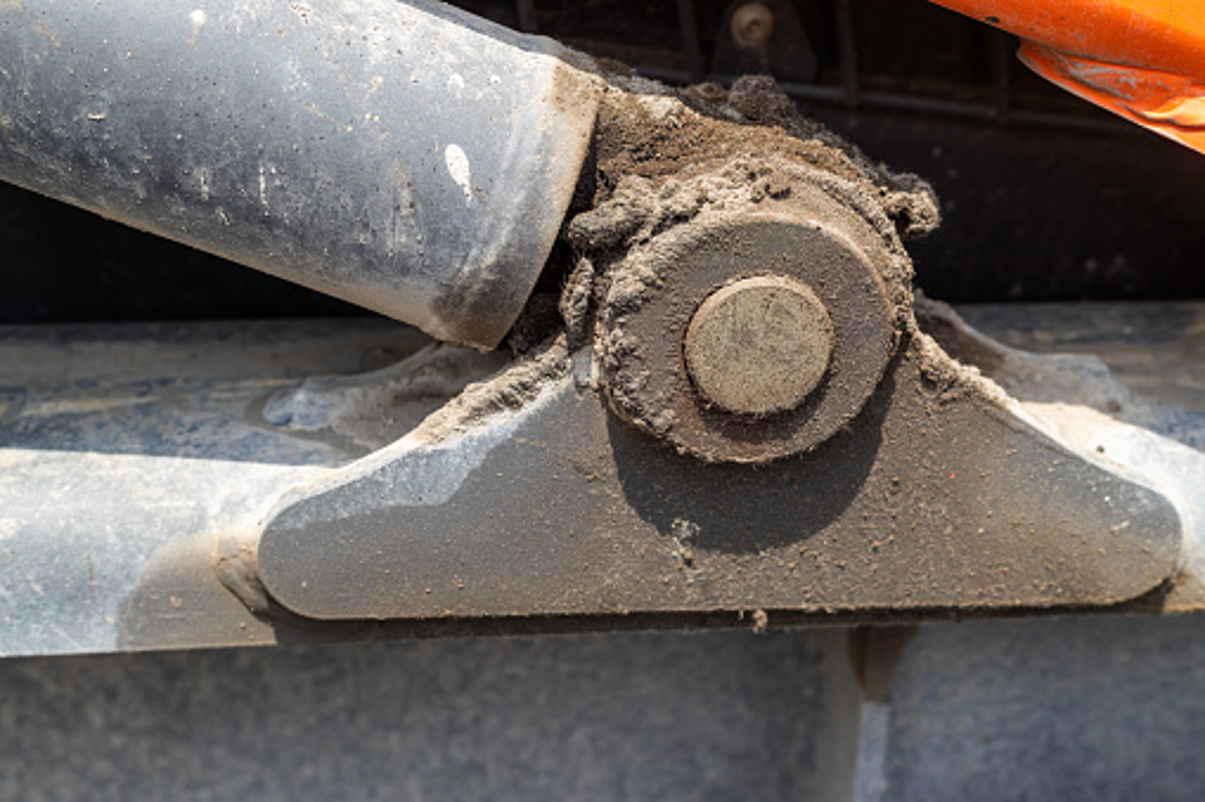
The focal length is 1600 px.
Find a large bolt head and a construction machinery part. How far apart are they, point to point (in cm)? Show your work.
Large bolt head: pixel (758, 346), depth ≈ 58.0 cm
Construction machinery part: pixel (716, 526), depth ≈ 62.3 cm
Difference across the image ≈ 7.0 cm
Depth difference = 62.3 − 58.0 = 4.3 cm
Distance = √(difference across the image² + depth difference²) = √(7.0² + 4.3²) = 8.2 cm
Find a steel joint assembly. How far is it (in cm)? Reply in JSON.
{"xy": [754, 327], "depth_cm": 57.8}
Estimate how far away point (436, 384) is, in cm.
68.3
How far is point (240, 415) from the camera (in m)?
0.68
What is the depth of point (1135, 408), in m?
0.70
